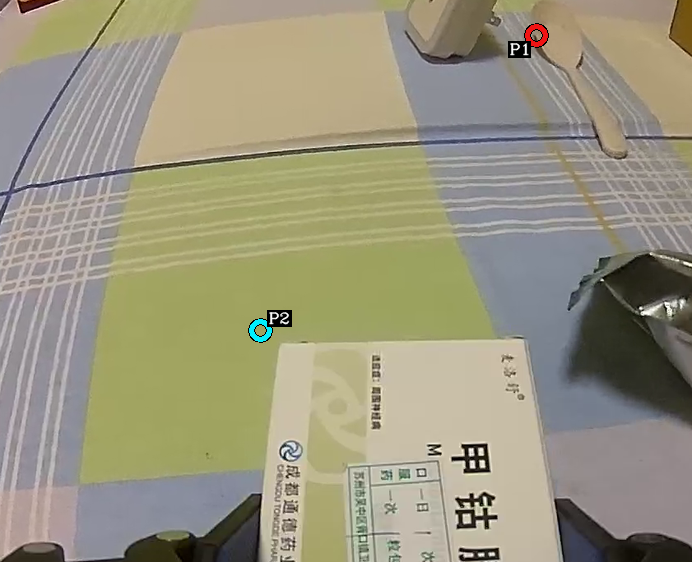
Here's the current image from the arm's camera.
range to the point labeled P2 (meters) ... 0.221
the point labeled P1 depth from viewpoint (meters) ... 0.399
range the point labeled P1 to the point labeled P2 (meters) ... 0.310
